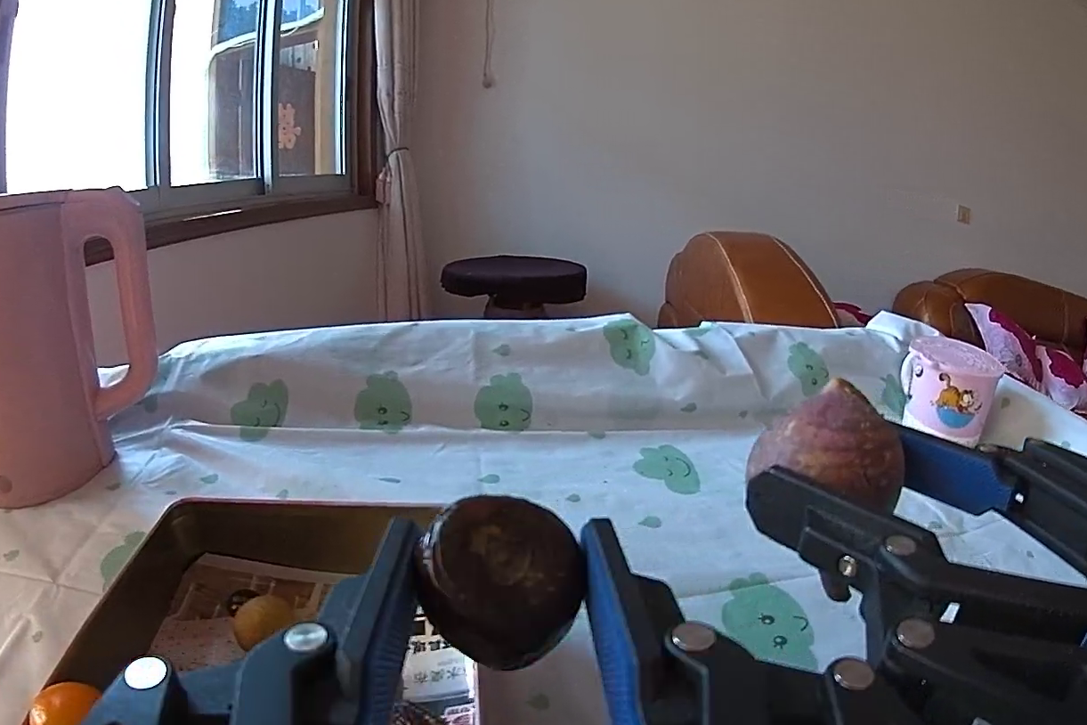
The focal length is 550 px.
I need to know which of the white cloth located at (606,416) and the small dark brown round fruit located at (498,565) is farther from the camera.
white cloth
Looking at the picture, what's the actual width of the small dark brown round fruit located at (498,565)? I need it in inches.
1.3
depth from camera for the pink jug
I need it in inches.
10.6
